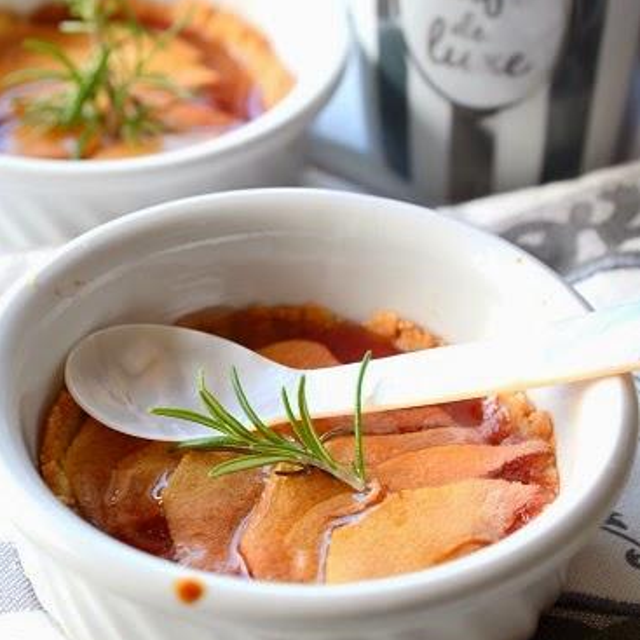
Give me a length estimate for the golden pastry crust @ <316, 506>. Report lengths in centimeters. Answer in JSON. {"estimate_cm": 8.1}
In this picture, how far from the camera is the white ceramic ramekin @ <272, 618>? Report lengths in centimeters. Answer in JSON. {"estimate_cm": 35.8}
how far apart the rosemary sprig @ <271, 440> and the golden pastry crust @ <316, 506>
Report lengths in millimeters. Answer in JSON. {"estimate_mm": 13}
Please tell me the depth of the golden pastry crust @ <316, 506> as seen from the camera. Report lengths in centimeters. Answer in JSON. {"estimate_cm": 39.3}
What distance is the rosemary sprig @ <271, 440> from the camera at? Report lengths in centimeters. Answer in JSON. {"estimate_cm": 39.5}
